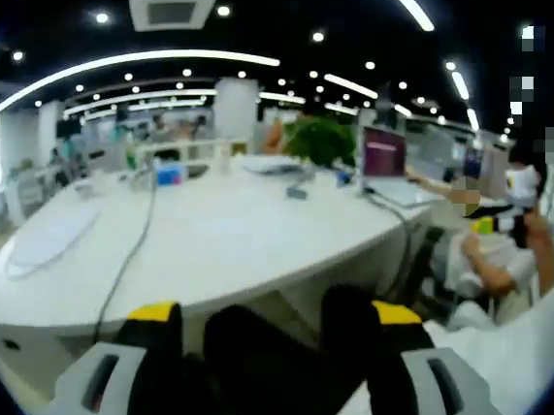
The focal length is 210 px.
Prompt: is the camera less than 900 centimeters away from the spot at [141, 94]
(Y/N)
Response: Y

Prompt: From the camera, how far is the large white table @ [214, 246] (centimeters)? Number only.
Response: 36.2

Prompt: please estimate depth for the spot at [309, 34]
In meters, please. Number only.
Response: 2.826

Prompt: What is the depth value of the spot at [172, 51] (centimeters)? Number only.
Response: 274.5

